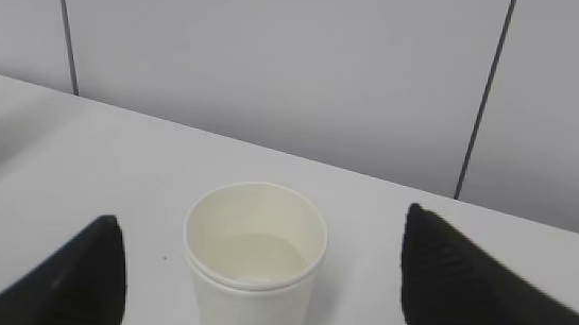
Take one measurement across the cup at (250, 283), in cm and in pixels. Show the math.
True span ~ 5.7 cm
Endpoints: (193, 283), (312, 283)
Span in pixels = 312 - 193 = 119 px
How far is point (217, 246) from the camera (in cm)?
28.2
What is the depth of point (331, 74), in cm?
45.2
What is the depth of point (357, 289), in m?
0.339
